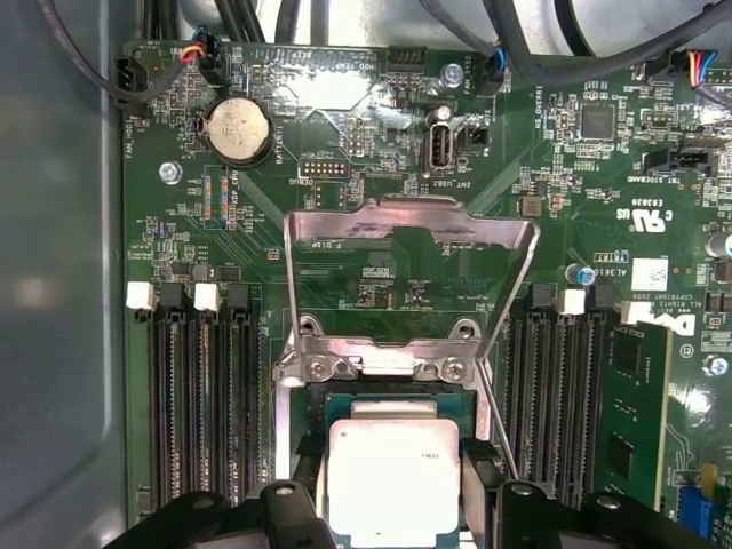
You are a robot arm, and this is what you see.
Query: How far does the open socket at pixel (318, 407) sit from the cpu at pixel (391, 471)? Tell me briefly.
Result: They're about 3.3 centimeters apart.
Query: What's the camera's distance to the open socket at pixel (318, 407)? Tell me briefly.
Result: The camera is 15.6 centimeters from the open socket at pixel (318, 407).
Query: Can you see whether the spot at (614, 197) or the spot at (38, 80) is farther from the camera? Tell me briefly.
Result: The spot at (614, 197), it's more distant.
Query: Range to the cpu at pixel (391, 471)? Tell me briefly.
Result: 14.3 centimeters.
Query: From the viewpoint of this shot, is the spot at (40, 522) under 7 centimeters away? Reply YES or NO.
Result: NO.
Query: When you look at this photo, can you tell me which of the two, the spot at (55, 269) or the spot at (114, 57), is positioned farther away from the camera that took it? Tell me briefly.
Result: I'd go with the spot at (114, 57).
